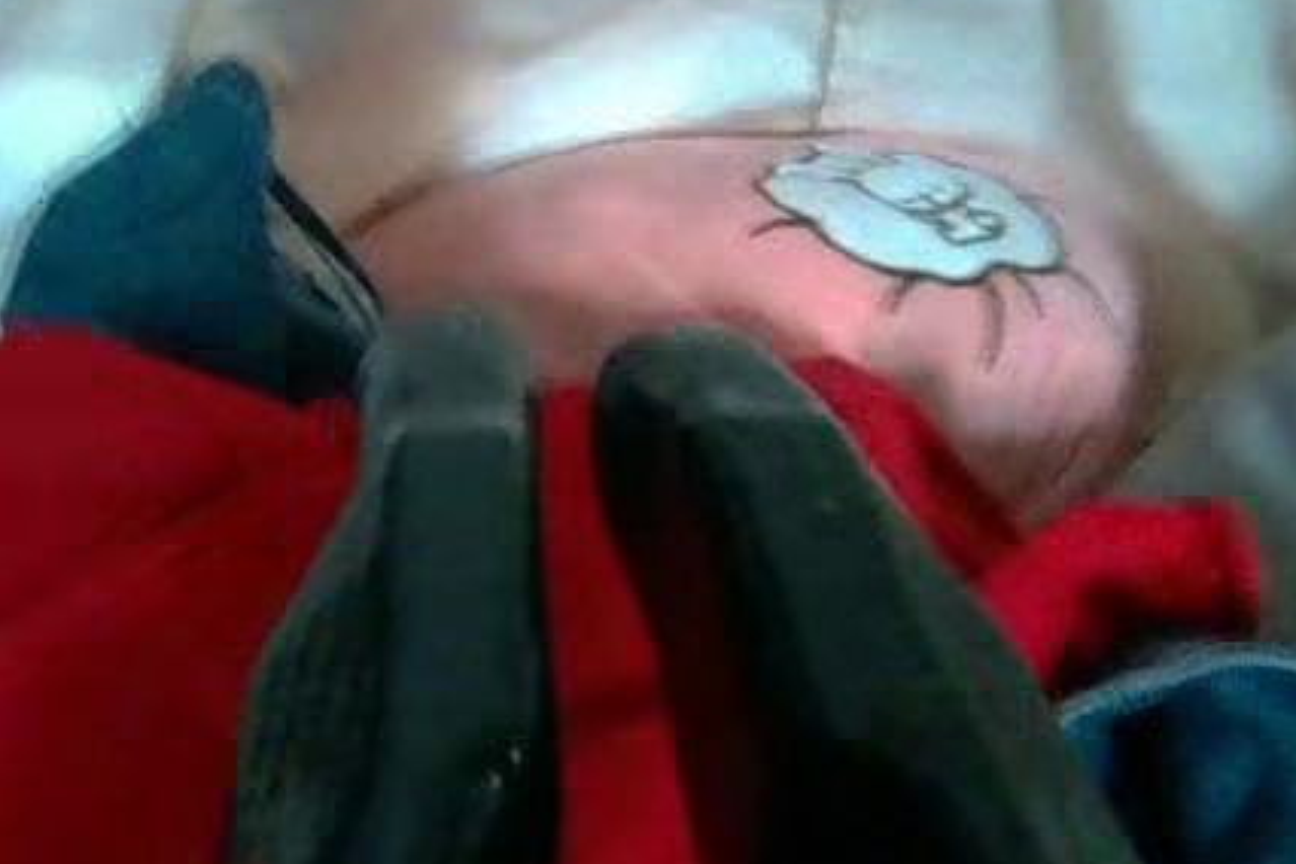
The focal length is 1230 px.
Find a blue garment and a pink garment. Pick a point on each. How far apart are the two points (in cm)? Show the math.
Blue garment: pixel (1282, 786), depth ≈ 15.6 cm
Pink garment: pixel (929, 263), depth ≈ 30.4 cm
Difference across the image ≈ 7.0 cm
Depth difference = 30.4 − 15.6 = 14.8 cm
Straight-line distance = √(difference across the image² + depth difference²) = √(7.0² + 14.8²) = 16.4 cm
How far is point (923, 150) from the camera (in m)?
0.340
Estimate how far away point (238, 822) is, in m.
0.058
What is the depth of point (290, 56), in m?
0.276
